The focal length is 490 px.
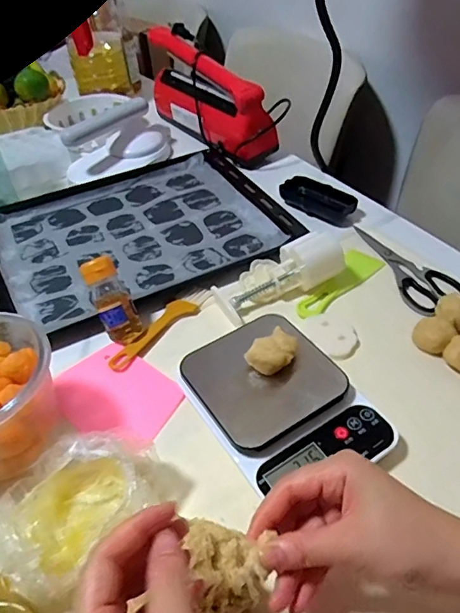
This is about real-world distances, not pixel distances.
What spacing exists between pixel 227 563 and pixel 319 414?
0.486ft

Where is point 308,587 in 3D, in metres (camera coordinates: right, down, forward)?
(0.050, 0.178, 0.309)

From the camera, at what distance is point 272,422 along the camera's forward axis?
410mm

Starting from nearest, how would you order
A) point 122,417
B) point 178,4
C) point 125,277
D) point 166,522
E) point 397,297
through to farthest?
1. point 166,522
2. point 122,417
3. point 397,297
4. point 125,277
5. point 178,4

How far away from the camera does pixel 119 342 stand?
20.58 inches

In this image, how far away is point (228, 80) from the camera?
740mm

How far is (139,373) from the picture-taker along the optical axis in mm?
497

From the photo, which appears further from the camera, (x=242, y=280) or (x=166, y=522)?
(x=242, y=280)

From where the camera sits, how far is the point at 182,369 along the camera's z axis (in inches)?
17.96

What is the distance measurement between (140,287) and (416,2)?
2.446 feet

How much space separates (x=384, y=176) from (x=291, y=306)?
54.4 cm

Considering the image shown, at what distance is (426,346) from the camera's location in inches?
19.22

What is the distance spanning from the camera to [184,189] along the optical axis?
75.6cm

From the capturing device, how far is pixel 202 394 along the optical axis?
1.431 feet

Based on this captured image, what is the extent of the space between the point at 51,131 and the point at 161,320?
1.710 ft

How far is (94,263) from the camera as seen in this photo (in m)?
0.51

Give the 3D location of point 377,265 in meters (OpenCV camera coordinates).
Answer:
(0.179, -0.050, 0.594)

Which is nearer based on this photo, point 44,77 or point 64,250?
point 64,250

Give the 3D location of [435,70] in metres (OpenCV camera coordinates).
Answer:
(0.389, -0.446, 0.924)

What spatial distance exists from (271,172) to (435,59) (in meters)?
0.44

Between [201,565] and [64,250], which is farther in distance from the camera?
[64,250]

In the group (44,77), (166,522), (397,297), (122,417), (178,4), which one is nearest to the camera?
(166,522)

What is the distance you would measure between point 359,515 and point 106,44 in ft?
3.14
